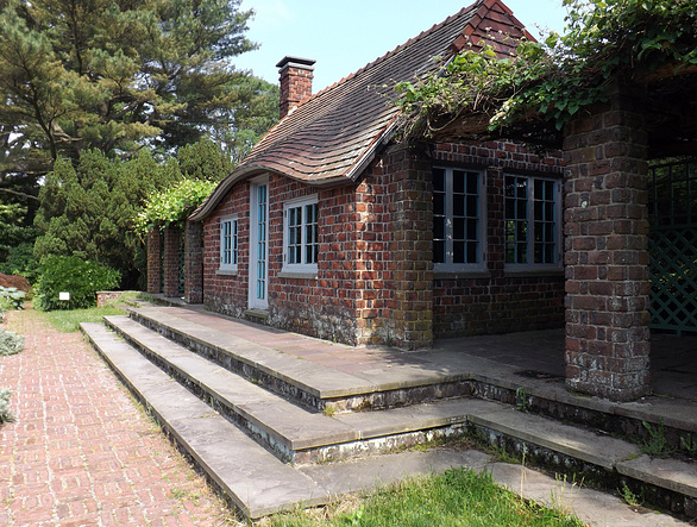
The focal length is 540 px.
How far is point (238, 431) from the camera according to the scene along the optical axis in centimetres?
483

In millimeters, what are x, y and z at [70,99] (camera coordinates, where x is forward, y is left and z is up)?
(21064, 10778, 6376)

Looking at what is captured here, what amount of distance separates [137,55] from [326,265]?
2090 cm

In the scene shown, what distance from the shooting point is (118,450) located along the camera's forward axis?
4.89 meters

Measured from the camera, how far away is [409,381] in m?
4.92

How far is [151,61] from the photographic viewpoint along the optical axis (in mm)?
26051

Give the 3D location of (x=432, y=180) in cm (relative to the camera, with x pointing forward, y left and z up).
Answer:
(709, -111, 110)

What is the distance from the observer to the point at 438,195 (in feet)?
25.2

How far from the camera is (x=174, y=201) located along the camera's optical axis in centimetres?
1538

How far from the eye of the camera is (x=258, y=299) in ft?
34.3

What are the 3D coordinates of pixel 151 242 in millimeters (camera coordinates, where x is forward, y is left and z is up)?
(17783, 6446, 704)

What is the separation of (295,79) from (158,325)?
747 cm

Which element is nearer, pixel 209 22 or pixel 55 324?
pixel 55 324

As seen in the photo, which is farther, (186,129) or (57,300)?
(186,129)

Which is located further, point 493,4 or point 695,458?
point 493,4

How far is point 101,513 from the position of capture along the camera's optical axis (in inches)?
143

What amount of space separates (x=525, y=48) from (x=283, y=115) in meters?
11.0

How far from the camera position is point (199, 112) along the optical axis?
27869mm

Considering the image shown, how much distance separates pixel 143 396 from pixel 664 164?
753 centimetres

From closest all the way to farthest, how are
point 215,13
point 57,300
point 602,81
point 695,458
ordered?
1. point 695,458
2. point 602,81
3. point 57,300
4. point 215,13

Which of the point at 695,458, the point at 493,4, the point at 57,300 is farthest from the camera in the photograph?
the point at 57,300

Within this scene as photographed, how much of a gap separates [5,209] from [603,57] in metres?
26.2

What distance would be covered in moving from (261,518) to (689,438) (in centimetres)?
280
